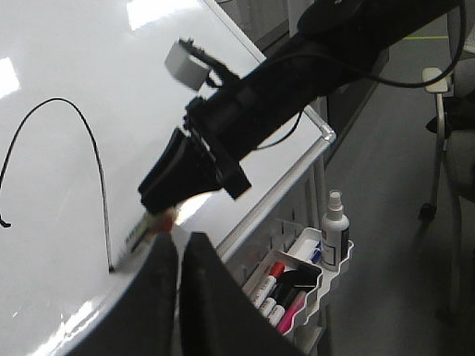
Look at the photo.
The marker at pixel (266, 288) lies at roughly 64.8cm from the camera.
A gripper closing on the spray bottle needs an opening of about 3.9cm.
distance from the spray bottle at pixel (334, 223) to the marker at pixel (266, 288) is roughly 14.7cm
